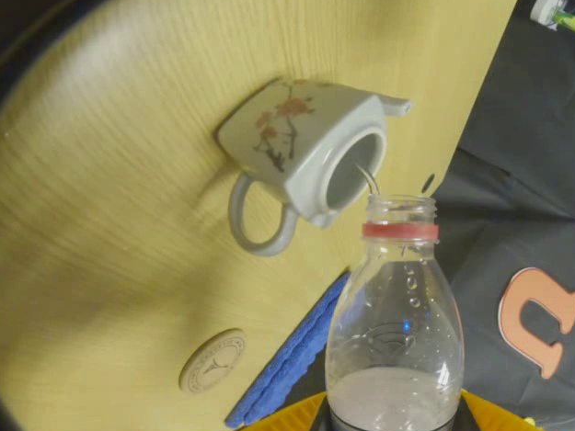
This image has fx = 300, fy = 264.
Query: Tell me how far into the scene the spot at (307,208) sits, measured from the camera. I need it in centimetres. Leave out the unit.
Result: 10.1
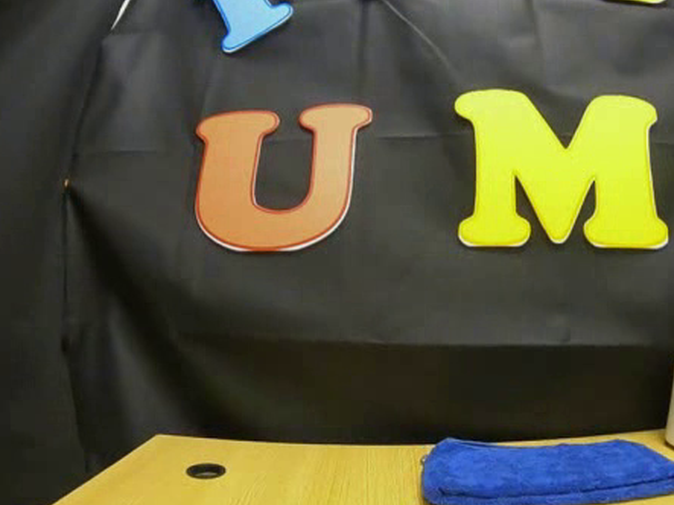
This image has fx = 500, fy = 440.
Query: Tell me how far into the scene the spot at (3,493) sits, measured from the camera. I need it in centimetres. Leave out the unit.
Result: 55.1
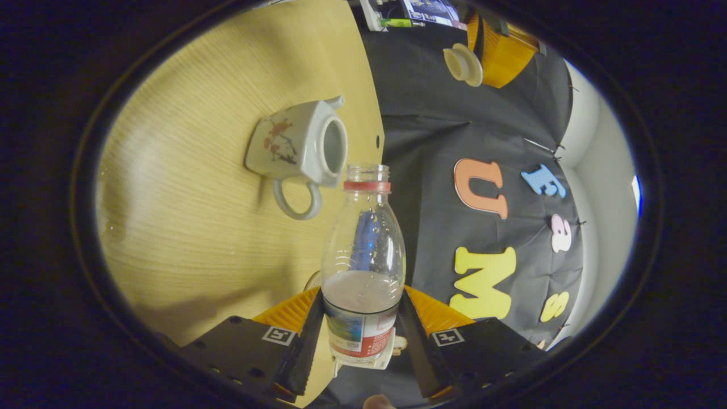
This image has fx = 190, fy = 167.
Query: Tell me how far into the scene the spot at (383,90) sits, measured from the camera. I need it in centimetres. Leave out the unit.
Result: 76.1
